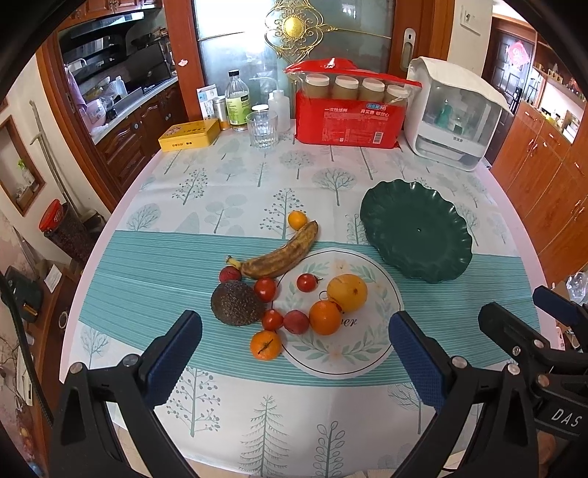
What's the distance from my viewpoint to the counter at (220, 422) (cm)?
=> I'd say 22.2 cm.
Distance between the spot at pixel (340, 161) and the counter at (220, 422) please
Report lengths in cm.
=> They're about 56.9 cm apart.
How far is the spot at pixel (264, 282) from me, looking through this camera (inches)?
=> I'd say 12.3 in.
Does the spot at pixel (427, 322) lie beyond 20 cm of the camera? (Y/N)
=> Y
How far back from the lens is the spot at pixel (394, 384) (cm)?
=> Somewhere near 24.7 cm.
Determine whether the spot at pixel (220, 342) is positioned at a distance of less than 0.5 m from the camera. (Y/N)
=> Y
